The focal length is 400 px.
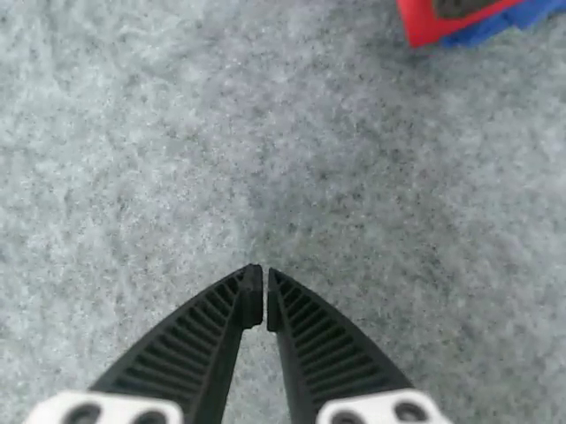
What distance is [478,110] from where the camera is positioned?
117 millimetres

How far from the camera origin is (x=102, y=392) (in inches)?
3.02

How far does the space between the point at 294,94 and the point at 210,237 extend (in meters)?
0.055

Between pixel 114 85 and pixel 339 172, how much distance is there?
3.50 inches

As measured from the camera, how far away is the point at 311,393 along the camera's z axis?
0.263ft

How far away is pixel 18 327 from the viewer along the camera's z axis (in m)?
0.157

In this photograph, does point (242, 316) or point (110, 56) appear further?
point (110, 56)

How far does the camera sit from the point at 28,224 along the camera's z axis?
0.156 metres

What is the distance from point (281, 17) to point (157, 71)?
4.8cm

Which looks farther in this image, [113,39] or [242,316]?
[113,39]

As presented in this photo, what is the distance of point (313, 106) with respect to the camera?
130mm

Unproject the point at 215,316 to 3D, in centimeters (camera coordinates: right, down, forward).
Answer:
(-1.6, 2.8, 10.4)

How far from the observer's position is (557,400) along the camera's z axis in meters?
0.110

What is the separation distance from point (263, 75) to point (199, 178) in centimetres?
4.1

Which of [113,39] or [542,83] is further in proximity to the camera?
[113,39]

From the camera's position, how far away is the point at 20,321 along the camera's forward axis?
15.6 cm

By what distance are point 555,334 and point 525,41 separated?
82 mm

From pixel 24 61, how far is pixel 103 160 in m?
0.054

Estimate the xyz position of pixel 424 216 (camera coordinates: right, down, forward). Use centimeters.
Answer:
(4.3, 0.3, 12.0)

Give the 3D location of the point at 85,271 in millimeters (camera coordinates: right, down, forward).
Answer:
(-71, 24, 149)

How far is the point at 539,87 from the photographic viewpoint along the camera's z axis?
0.113 metres
